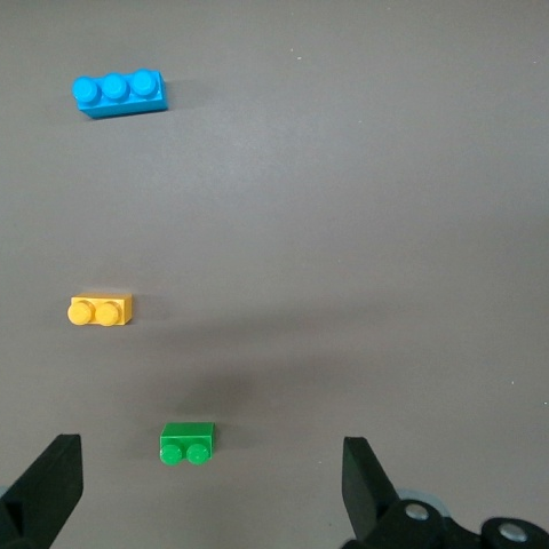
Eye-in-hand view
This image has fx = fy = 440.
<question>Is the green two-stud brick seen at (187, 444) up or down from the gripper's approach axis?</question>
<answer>down</answer>
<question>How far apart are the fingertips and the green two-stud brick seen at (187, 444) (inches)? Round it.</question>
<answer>16 inches</answer>
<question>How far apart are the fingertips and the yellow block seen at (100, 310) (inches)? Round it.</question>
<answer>15 inches</answer>
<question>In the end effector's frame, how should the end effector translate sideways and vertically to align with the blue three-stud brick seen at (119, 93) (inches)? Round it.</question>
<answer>left by 5 inches; up by 9 inches</answer>
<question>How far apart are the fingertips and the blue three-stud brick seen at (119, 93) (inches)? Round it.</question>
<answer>17 inches</answer>
